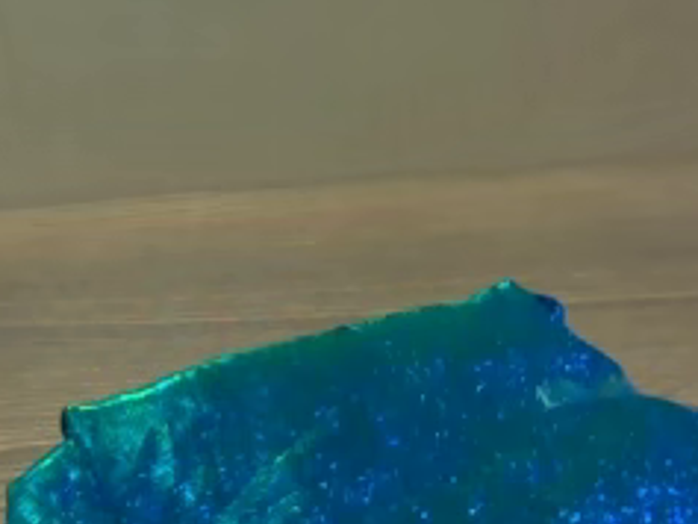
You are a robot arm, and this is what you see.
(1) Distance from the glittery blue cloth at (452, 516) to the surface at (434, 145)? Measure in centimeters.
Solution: about 40.4 cm
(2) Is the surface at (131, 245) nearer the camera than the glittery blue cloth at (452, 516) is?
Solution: no
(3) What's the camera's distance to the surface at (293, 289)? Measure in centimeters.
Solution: about 52.1 cm
